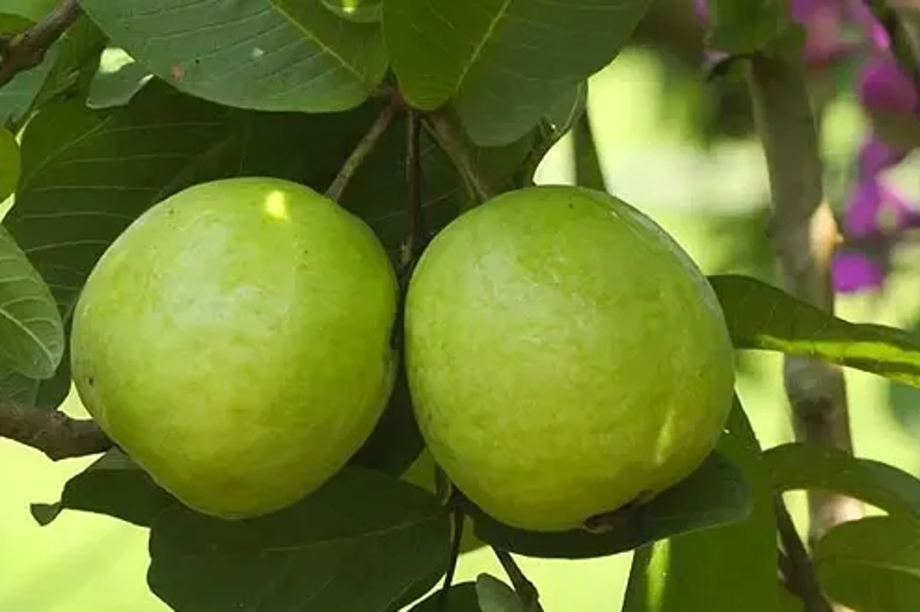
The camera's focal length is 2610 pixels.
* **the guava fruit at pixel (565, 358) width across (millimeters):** 74
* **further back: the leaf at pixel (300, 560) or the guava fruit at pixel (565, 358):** leaf
